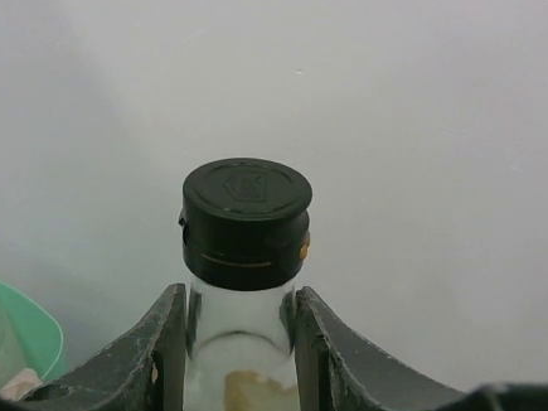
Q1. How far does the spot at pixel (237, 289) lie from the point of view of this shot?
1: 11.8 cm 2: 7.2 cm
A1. 1

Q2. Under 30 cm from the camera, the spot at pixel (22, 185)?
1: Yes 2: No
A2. 2

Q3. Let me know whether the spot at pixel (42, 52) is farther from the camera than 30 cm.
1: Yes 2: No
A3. 1

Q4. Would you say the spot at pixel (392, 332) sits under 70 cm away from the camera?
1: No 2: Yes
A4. 2

